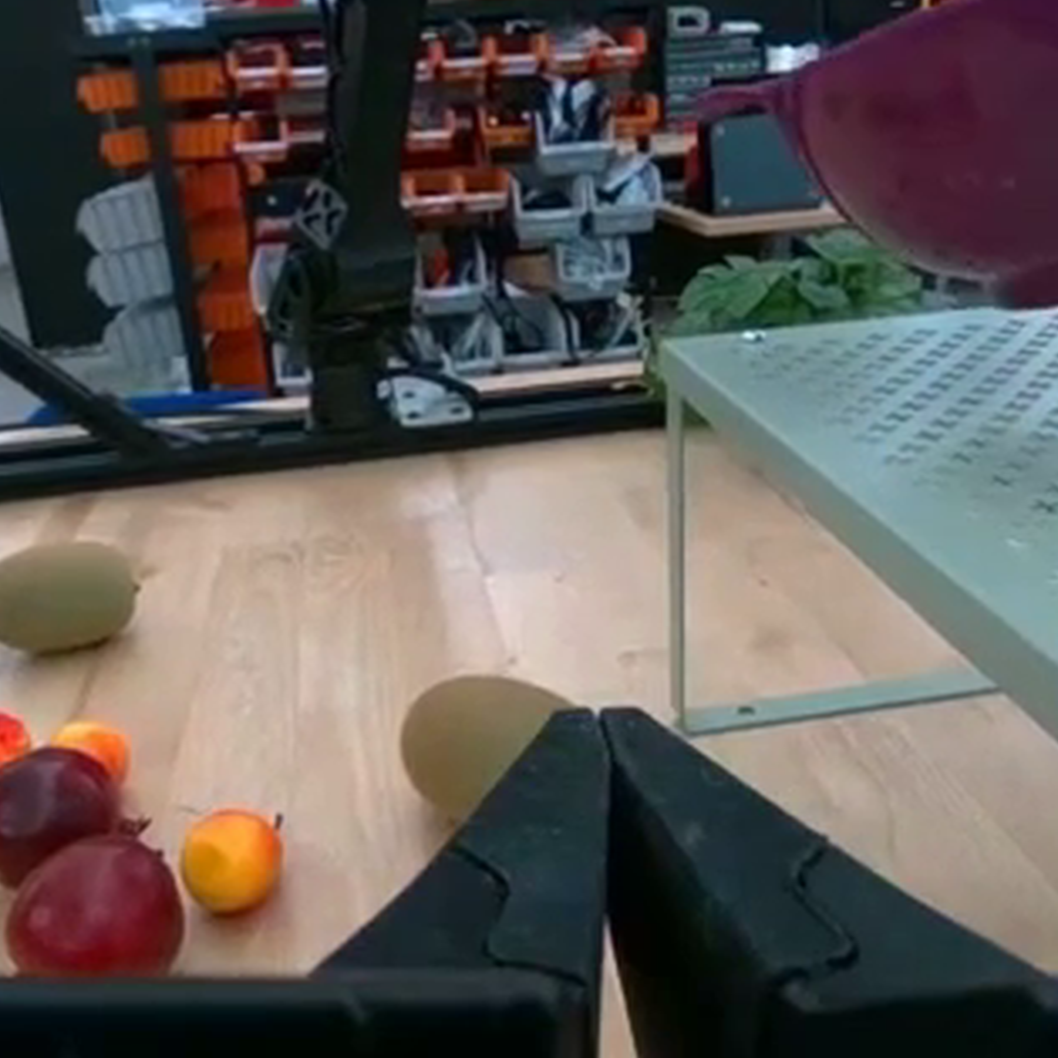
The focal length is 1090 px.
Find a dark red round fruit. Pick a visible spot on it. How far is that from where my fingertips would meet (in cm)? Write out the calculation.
Where the fingertips would meet: pixel (592, 751), depth ≈ 10.9 cm
Dark red round fruit: pixel (96, 911), depth ≈ 29.6 cm
Ahead = object depth - fingertip depth = 29.6 - 10.9 = 18.7 cm
Right of the fingertips ≈ -11.7 cm
Down from the fingertips ≈ 7.6 cm
Total distance = √(ahead² + right² + down²) = √(18.7² + (-11.7)² + 7.6²) = 23.3 cm
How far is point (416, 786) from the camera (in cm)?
37.2
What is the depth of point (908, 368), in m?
0.32
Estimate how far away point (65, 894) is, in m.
0.30
